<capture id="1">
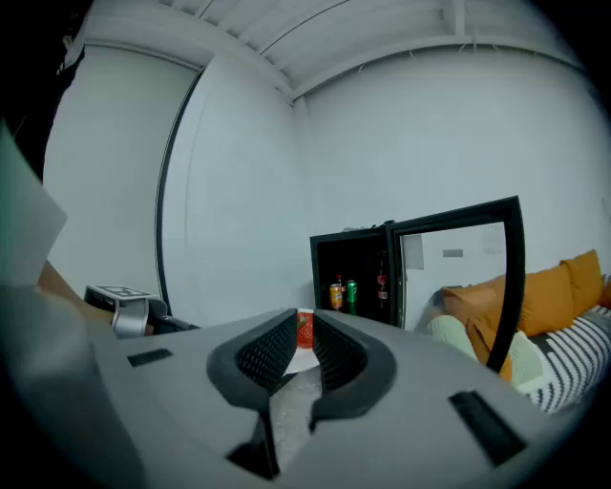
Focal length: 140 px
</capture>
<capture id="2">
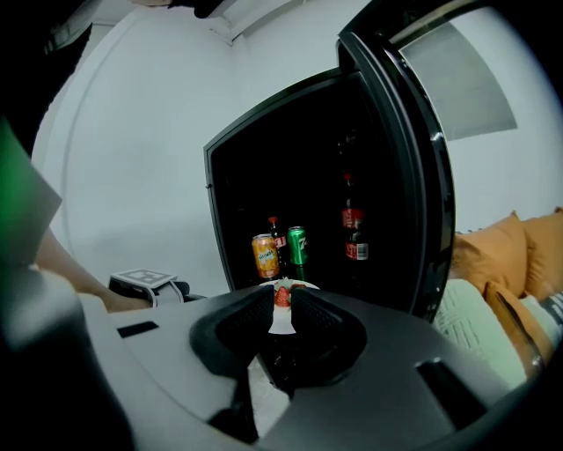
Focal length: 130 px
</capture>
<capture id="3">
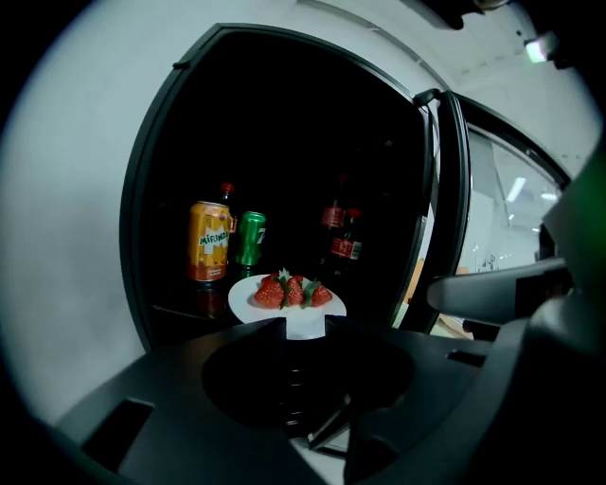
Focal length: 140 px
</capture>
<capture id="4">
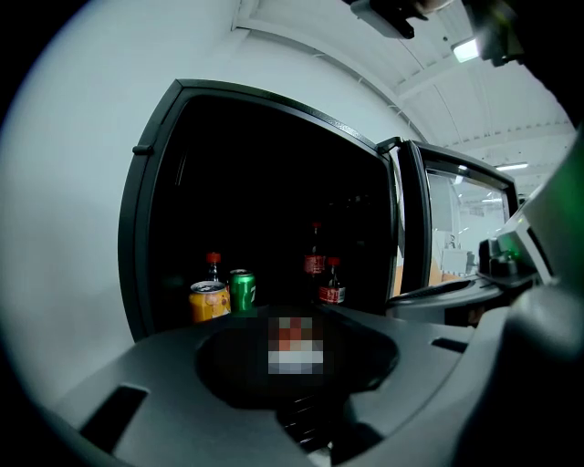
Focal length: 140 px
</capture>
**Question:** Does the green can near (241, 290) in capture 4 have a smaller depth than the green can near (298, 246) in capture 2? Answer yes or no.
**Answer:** Yes

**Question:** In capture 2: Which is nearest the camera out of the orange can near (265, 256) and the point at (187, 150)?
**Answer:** The orange can near (265, 256)

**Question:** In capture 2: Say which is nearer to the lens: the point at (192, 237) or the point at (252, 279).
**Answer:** The point at (252, 279)

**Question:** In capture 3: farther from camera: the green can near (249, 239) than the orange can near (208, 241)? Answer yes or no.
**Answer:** Yes

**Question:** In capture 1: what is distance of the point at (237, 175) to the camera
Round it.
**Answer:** 77 cm

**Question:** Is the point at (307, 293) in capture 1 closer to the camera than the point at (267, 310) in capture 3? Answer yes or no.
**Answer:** No

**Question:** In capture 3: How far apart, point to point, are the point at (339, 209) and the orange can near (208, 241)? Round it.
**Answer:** 24 cm

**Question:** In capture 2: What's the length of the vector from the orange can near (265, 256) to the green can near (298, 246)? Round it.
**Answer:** 11 cm

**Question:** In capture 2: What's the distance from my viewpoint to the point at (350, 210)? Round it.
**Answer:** 27 cm

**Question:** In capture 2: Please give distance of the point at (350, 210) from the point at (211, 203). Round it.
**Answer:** 32 cm

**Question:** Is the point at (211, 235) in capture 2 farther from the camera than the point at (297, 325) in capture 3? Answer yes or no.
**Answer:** Yes

